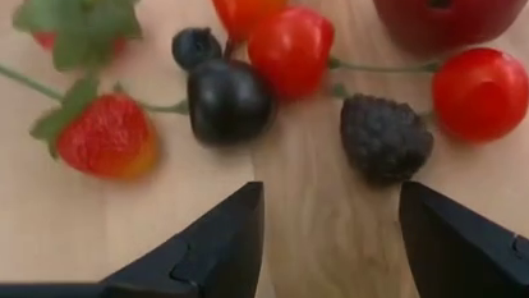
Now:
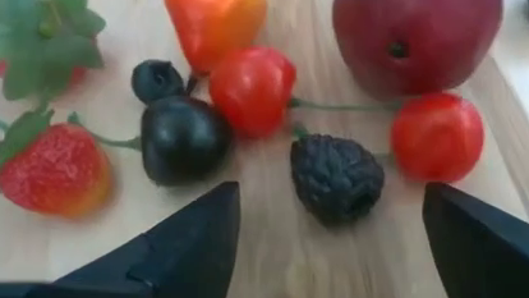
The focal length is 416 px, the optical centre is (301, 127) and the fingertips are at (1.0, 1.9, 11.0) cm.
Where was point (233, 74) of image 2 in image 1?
[272, 36]
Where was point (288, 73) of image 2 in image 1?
[326, 32]
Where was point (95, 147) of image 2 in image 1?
[142, 114]
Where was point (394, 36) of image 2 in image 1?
out of view
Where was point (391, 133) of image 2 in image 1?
[432, 91]
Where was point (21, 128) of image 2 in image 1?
[73, 96]
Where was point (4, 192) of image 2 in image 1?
[62, 157]
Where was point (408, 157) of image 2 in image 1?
[451, 116]
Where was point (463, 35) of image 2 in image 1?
out of view
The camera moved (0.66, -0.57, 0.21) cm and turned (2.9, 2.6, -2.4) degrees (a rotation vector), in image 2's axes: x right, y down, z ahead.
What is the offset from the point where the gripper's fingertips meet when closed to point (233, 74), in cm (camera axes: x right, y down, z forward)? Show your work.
In image 1: (272, 36)
Lens distortion: small
With the camera's turn undone = (272, 36) rotated by (-2.9, -2.6, 2.4) degrees = (257, 56)
Parallax in x = 257 − 233 = 24 px
Pixels from centre = 257 − 301 = -44 px
Depth = (focal length × move right − pixels from centre × move ahead) / parallax = (416 × 0.66 − (-44) × 0.21) / 24 = (274.56 − (-9.24)) / 24 = 283.8 / 24 = 11.8 cm
Right of the camera = (x − centre x) × depth / focal length = (233 − 301) × 11.8 / 416 = -1.9 cm
Down from the camera = (y − centre y) × depth / focal length = (74 − 127) × 11.8 / 416 = -1.5 cm
Offset = (right, down, depth) − fingertips = (-1.9, -1.5, 11.8) − (1.0, 1.9, 11.0) = (-2.9, -3.4, 0.8) cm
Between the fingers? no
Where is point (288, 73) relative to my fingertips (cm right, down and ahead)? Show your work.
In image 1: (326, 32)
Lens distortion: small
With the camera's turn undone = (326, 32) rotated by (-2.9, -2.6, 2.4) degrees = (310, 55)
Parallax in x = 310 − 288 = 22 px
Pixels from centre = 310 − 301 = 9 px
Depth = (focal length × move right − pixels from centre × move ahead) / parallax = (416 × 0.66 − 9 × 0.21) / 22 = (274.56 − 1.89) / 22 = 272.67 / 22 = 12.4 cm
Right of the camera = (x − centre x) × depth / focal length = (288 − 301) × 12.4 / 416 = -0.4 cm
Down from the camera = (y − centre y) × depth / focal length = (73 − 127) × 12.4 / 416 = -1.6 cm
Offset = (right, down, depth) − fingertips = (-0.4, -1.6, 12.4) − (1.0, 1.9, 11.0) = (-1.4, -3.5, 1.4) cm
Between the fingers? no
